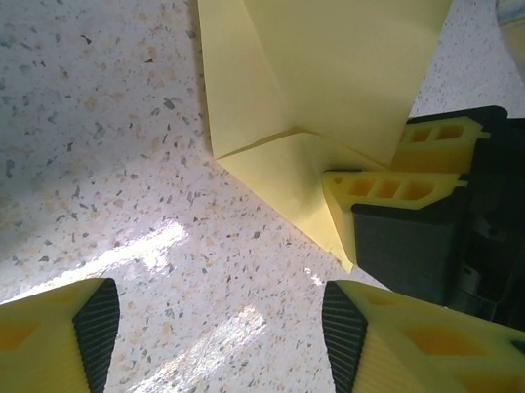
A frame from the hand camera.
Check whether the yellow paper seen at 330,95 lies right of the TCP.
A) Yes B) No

A)

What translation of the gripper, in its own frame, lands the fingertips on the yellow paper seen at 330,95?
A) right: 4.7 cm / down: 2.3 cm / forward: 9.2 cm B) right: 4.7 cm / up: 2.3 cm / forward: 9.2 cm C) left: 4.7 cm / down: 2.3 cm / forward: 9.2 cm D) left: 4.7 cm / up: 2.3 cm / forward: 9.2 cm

B)

